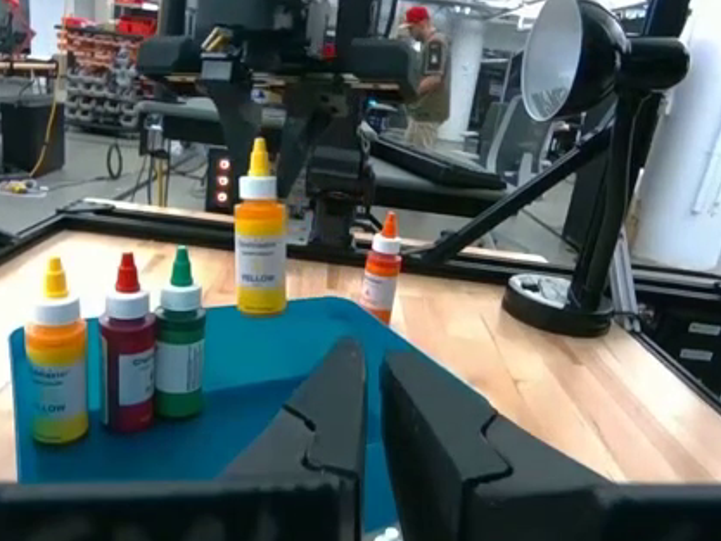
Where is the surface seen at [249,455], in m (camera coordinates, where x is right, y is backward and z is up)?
(-0.012, -0.062, -0.021)

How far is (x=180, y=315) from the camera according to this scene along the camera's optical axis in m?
0.39

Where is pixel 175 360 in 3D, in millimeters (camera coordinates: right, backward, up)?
(-134, -398, -65)

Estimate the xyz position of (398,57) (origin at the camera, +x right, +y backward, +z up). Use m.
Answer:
(0.025, -0.372, 0.141)

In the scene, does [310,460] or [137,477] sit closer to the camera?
[310,460]

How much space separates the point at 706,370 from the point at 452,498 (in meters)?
1.13

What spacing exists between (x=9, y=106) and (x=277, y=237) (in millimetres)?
3829

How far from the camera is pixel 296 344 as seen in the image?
475 millimetres

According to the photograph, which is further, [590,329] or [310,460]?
[590,329]

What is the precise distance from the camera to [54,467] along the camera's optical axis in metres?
0.34

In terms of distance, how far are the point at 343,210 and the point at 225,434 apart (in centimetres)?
49.9

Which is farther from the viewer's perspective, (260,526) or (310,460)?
(310,460)

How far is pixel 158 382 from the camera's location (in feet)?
1.32

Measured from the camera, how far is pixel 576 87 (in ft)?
2.03

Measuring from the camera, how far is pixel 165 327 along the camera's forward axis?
39.2 centimetres

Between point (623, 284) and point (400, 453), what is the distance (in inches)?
29.86

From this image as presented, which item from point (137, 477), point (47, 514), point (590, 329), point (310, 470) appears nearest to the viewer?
point (47, 514)

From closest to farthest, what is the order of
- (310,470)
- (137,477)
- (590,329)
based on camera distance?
(310,470)
(137,477)
(590,329)

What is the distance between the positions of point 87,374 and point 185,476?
0.319ft

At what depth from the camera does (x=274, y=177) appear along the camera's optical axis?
372mm

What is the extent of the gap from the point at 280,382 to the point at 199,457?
0.362 feet

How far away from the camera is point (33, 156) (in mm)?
3555

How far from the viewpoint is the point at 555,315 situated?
0.70 metres
